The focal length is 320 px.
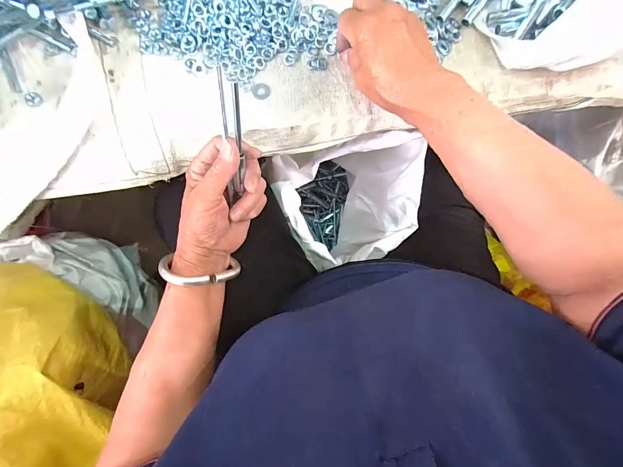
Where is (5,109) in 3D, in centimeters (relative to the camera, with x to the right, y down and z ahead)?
(-32.0, -13.0, 33.8)

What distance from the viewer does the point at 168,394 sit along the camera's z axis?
0.289 metres

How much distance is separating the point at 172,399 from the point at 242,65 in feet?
1.131

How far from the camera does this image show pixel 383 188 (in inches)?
20.88

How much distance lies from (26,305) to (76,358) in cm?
10.2

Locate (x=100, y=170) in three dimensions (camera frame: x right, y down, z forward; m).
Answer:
(-0.221, -0.067, 0.340)

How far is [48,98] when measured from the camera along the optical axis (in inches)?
13.47

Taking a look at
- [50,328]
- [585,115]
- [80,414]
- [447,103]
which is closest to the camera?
[447,103]

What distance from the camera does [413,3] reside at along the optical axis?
1.185 feet

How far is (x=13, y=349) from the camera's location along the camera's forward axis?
35.7 cm

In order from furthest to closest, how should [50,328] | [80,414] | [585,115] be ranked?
1. [585,115]
2. [50,328]
3. [80,414]

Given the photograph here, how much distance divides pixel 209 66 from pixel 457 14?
289 millimetres

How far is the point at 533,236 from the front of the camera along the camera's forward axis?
10.33 inches

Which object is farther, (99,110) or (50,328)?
(50,328)

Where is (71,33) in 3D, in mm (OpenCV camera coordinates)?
(-252, -210, 340)

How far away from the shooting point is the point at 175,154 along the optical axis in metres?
0.353

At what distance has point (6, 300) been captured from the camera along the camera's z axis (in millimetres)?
407

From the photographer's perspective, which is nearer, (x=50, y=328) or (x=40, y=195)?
(x=40, y=195)

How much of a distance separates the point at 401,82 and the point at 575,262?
0.666 ft

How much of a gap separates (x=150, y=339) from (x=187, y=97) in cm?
25.4

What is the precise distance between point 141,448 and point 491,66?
1.708 ft

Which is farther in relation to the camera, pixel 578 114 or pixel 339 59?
pixel 578 114

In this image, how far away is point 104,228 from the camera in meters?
0.629
